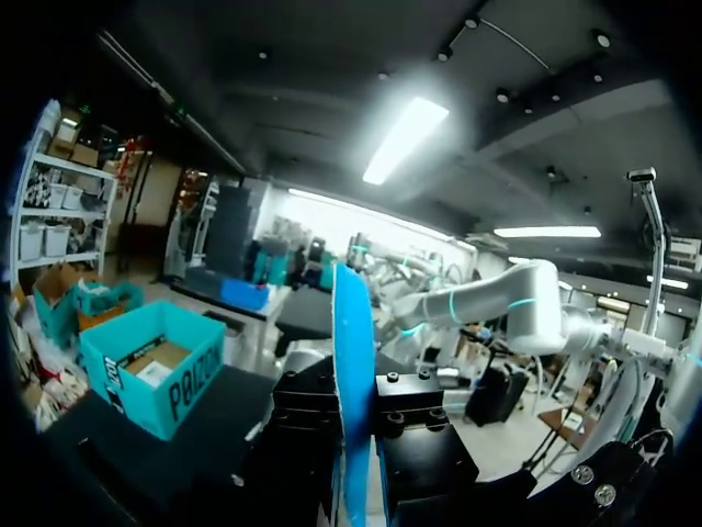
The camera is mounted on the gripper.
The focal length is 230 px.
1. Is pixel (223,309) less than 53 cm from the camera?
Nope.
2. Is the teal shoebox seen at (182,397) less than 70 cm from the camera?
Yep.
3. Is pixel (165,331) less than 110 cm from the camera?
Yep.
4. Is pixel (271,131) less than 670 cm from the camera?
Yep.
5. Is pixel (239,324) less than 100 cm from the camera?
Nope.
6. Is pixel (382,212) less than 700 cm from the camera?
Yep.
